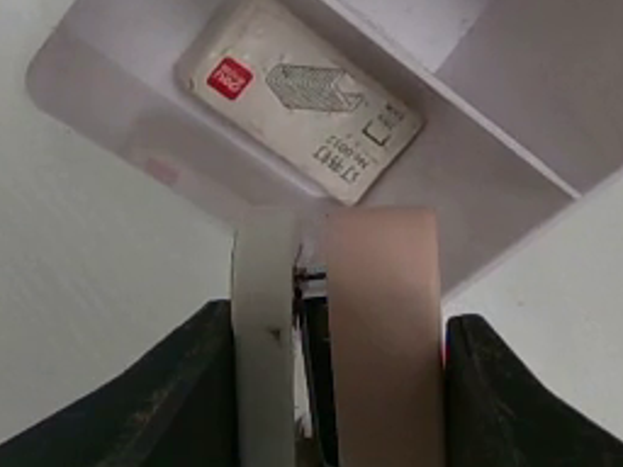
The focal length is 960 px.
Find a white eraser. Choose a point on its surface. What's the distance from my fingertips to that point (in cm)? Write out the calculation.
Where the fingertips would meet: at (342, 327), depth ≈ 14.9 cm
White eraser: at (259, 69), depth ≈ 22.6 cm
Ahead = object depth - fingertip depth = 22.6 - 14.9 = 7.7 cm
Right of the fingertips ≈ -2.2 cm
Down from the fingertips ≈ -5.2 cm
Distance = sqrt(ahead^2 + right^2 + down^2) = sqrt(7.7^2 + (-2.2)^2 + (-5.2)^2) = 9.5 cm
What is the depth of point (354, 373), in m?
0.128
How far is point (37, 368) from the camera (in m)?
0.259
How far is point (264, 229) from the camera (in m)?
0.140
